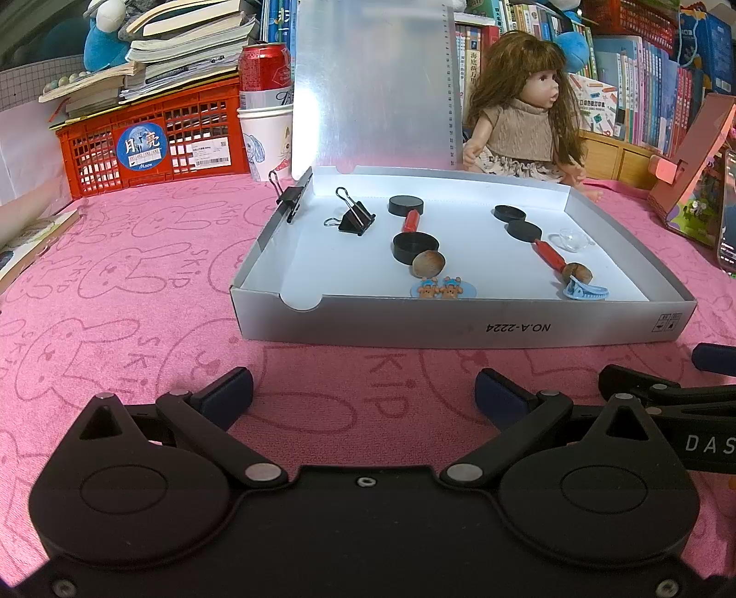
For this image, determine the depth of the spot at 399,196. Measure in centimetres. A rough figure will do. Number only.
34
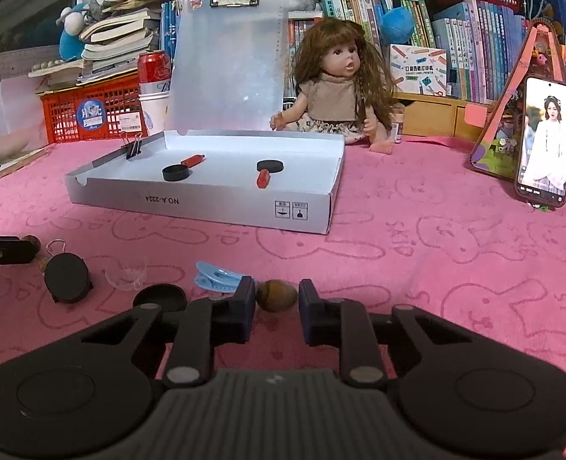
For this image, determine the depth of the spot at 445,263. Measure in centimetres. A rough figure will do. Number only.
22
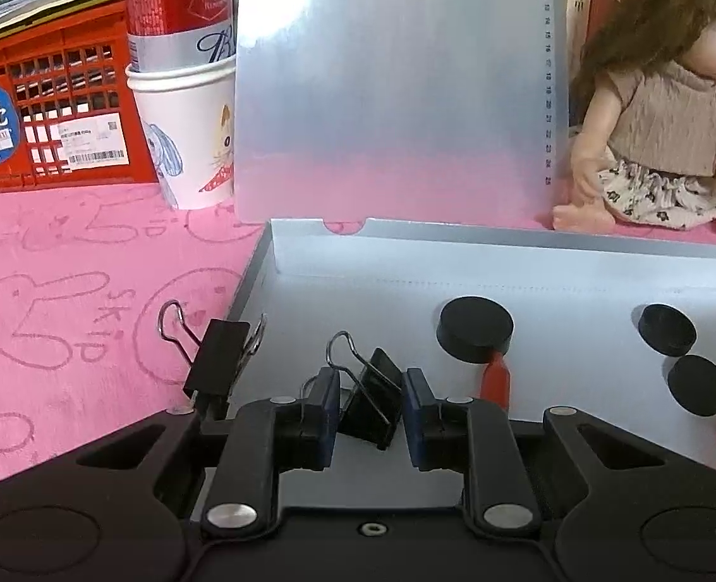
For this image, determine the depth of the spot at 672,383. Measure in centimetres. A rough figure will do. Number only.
18
